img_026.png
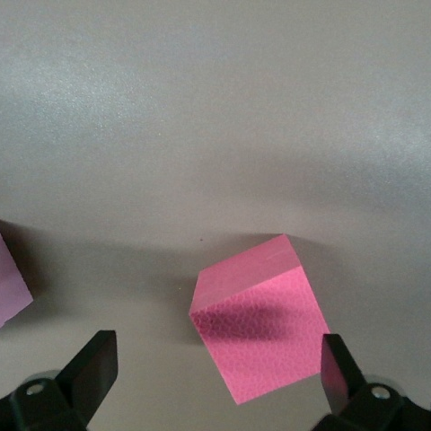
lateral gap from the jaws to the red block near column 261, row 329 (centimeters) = right: 2
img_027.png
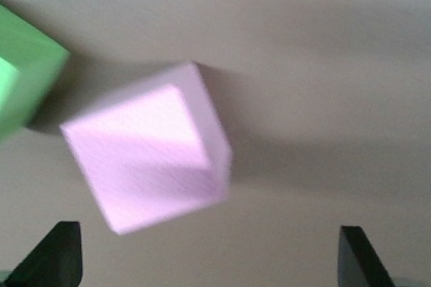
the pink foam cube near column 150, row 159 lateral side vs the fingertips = left
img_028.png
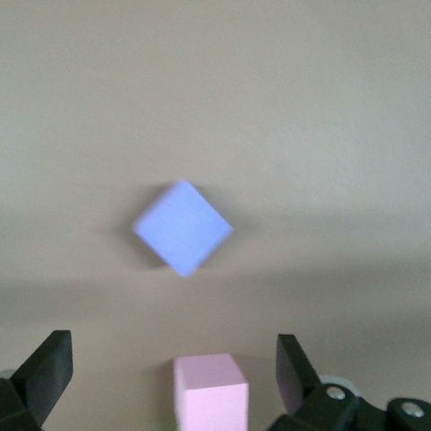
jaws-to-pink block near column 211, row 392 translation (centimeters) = right: 2, down: 11, forward: 14
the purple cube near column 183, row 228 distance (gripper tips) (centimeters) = 14
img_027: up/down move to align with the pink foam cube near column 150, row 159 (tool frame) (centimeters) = up: 2
